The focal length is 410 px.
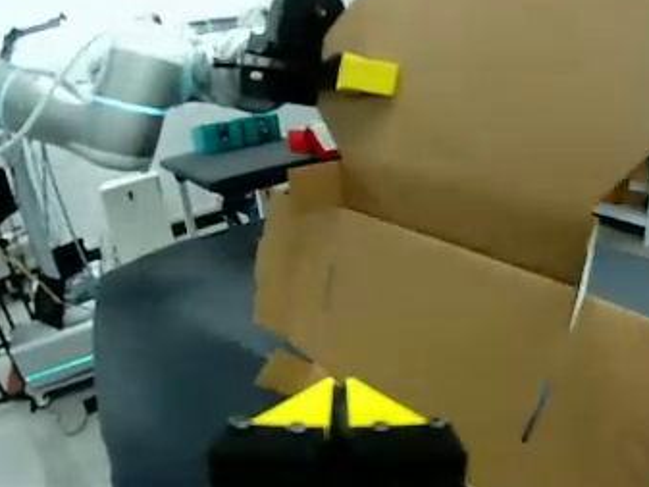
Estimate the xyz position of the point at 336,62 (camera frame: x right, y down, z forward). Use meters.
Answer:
(0.008, -0.136, 0.283)

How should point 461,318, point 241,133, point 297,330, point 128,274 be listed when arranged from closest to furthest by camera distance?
point 461,318 → point 297,330 → point 128,274 → point 241,133

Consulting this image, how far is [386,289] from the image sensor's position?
0.271m

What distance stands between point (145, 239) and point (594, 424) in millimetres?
2925

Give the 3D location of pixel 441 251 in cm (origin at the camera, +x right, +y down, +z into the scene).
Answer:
(7.1, 0.5, 23.6)

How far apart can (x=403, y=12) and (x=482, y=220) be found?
0.150 meters

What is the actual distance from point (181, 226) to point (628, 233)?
128.58 inches

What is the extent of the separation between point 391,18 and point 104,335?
0.493 metres

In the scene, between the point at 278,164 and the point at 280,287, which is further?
the point at 278,164

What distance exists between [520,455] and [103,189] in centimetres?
288.5

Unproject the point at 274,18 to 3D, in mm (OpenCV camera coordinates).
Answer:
(-45, -195, 309)

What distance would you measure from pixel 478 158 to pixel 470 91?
3.9cm

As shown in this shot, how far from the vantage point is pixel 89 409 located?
53.06 inches

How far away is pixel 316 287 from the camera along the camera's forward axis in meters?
0.332

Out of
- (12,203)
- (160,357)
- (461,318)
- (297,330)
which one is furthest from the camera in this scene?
(12,203)

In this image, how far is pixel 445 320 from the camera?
23.1 centimetres

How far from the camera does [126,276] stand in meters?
0.650

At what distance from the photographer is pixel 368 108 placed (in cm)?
27.4

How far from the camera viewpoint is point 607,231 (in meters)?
2.216

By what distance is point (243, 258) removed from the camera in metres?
0.661

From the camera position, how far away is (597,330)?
151 millimetres

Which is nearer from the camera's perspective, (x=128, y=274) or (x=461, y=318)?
(x=461, y=318)

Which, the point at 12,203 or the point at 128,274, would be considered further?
the point at 12,203
